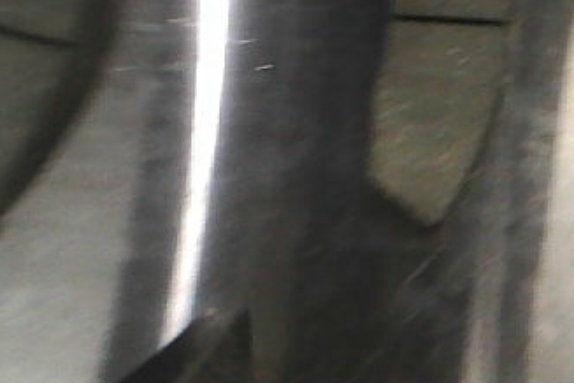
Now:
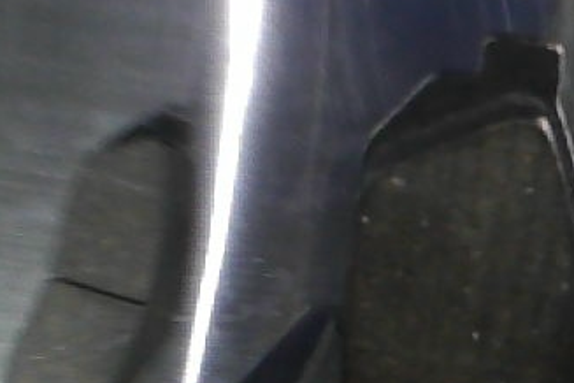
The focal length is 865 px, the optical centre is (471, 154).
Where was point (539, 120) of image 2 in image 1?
moved
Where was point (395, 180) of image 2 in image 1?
moved
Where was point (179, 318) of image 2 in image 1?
[112, 64]
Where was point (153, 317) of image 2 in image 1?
[82, 59]
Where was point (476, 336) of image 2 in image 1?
moved
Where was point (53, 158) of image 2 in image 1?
out of view
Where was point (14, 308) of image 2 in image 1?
out of view
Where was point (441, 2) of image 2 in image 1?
out of view
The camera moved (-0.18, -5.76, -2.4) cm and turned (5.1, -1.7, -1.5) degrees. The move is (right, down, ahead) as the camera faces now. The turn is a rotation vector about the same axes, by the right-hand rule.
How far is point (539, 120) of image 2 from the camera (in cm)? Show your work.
Same point in image 1: it moved, so can't triangulate
Depth ≈ 11.4 cm
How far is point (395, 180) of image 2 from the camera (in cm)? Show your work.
Same point in image 1: it moved, so can't triangulate
Depth ≈ 11.5 cm
